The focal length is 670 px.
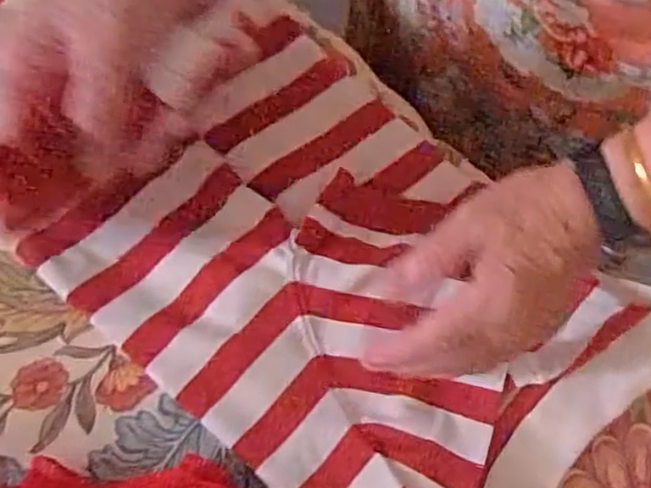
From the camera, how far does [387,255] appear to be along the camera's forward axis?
427mm

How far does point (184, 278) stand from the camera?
1.422 feet

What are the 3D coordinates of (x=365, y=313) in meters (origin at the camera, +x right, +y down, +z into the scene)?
(0.027, 0.042, 0.418)

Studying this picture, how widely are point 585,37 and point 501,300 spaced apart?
0.240 metres

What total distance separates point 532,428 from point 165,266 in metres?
0.243

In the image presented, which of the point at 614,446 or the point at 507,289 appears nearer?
the point at 507,289

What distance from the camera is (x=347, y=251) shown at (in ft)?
1.407

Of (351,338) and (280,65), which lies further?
(280,65)

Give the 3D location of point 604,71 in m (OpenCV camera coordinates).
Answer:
(0.206, -0.128, 0.462)

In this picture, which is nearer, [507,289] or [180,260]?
[507,289]

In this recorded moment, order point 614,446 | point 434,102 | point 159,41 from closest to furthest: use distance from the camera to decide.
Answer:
point 159,41, point 614,446, point 434,102

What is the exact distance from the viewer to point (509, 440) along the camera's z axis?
1.276ft

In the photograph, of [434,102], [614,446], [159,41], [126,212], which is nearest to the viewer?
[159,41]

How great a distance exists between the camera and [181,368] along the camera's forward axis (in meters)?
0.413

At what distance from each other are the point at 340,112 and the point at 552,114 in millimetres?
191

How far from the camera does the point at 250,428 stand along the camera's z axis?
40.3 cm

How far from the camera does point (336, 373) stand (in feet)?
1.345

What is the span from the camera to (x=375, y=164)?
0.453 meters

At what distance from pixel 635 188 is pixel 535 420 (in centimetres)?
16.3

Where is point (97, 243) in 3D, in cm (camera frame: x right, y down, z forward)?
(-13.1, -0.1, 44.3)

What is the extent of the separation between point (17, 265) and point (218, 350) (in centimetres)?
12.7

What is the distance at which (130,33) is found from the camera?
34.7cm

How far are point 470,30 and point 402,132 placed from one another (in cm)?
13.4
